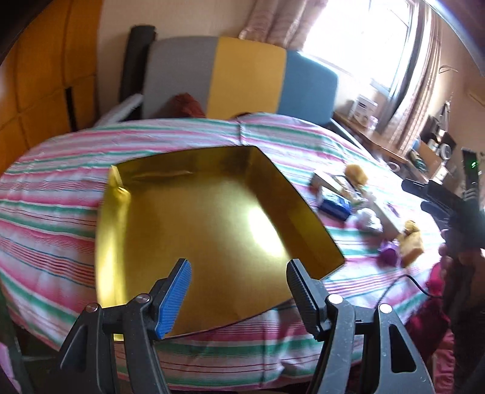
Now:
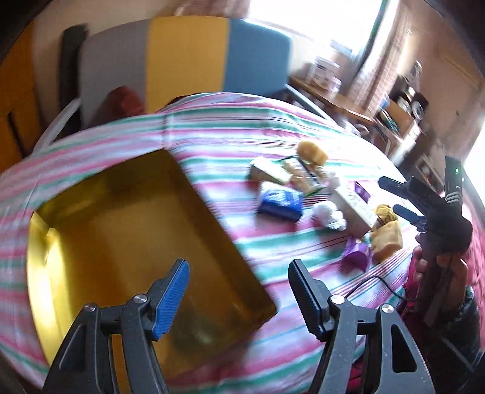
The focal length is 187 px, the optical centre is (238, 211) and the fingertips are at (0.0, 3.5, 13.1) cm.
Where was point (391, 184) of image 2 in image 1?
[414, 186]
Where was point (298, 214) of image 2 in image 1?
[347, 215]
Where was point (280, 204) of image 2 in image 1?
[336, 204]
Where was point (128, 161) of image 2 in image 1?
[211, 148]
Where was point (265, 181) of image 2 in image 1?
[324, 187]
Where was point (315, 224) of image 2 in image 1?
[358, 225]
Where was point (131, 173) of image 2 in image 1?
[212, 159]
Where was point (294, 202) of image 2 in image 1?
[345, 205]
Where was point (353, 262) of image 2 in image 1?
[386, 260]
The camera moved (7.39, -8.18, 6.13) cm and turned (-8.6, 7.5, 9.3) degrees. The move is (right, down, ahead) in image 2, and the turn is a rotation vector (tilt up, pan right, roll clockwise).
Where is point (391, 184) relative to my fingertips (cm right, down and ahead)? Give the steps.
Same point in image 1: (414, 186)
Lens distortion: too large to triangulate
Depth ≈ 18.9 cm
Right of the camera ≈ 20.9 cm
Down from the camera ≈ -3.7 cm
Offset = (right, down, depth) - fingertips = (20.9, -3.7, 18.9) - (0.0, 3.5, 13.1) = (20.9, -7.2, 5.8) cm
Would the fingertips close on that exact spot? no
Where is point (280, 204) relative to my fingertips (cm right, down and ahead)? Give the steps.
Same point in image 1: (336, 204)
Lens distortion: too large to triangulate
Depth ≈ 28.6 cm
Right of the camera = (x - centre x) · depth / focal length = (280 - 238) · 28.6 / 187 = 6.4 cm
Down from the camera = (y - centre y) · depth / focal length = (204 - 211) · 28.6 / 187 = -1.1 cm
Offset = (right, down, depth) - fingertips = (6.4, -1.1, 28.6) - (0.0, 3.5, 13.1) = (6.4, -4.6, 15.5) cm
Would the fingertips close on that exact spot? no
